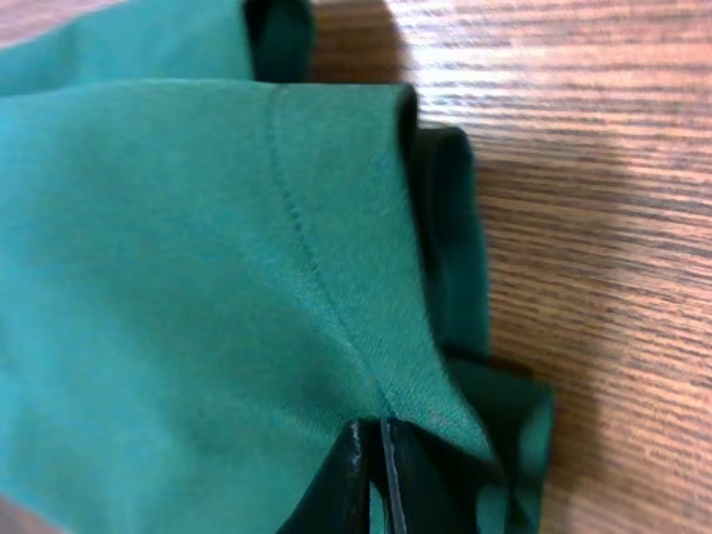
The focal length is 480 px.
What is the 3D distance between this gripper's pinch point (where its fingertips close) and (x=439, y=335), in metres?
0.024

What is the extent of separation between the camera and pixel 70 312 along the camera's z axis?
0.139 metres

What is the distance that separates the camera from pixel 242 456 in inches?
4.74

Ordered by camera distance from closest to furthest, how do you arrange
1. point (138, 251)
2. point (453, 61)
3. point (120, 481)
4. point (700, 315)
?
1. point (700, 315)
2. point (453, 61)
3. point (138, 251)
4. point (120, 481)

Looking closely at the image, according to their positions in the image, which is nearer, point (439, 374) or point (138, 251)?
point (439, 374)

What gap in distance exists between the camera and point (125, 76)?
0.453 ft

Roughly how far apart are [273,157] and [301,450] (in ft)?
0.211

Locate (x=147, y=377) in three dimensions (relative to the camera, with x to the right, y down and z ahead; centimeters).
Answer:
(-5.4, 2.9, 12.9)

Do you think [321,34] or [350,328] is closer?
[350,328]

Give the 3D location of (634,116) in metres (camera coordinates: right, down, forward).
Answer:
(0.047, -0.026, 0.078)

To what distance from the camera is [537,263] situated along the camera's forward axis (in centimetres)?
8.9

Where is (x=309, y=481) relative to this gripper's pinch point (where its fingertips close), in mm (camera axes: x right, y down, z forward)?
(-16, 14, 15)

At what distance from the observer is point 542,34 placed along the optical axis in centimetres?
8.6

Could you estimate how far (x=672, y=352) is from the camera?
0.253ft

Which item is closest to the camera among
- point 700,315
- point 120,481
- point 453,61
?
point 700,315

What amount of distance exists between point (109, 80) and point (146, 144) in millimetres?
51

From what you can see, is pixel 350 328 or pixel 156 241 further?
pixel 156 241

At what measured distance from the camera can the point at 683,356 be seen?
7.6 cm

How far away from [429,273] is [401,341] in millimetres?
14

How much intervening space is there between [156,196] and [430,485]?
0.275ft

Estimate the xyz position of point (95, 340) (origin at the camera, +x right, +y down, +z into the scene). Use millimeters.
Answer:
(-71, 20, 136)

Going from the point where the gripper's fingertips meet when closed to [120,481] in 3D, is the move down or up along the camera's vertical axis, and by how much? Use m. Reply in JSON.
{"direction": "down", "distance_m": 0.031}

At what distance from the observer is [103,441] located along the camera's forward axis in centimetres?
15.2

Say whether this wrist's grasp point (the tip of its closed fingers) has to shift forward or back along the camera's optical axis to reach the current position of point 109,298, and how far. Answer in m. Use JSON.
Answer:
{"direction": "forward", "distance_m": 0.033}

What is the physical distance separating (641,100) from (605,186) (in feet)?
0.049

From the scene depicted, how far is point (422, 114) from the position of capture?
0.100m
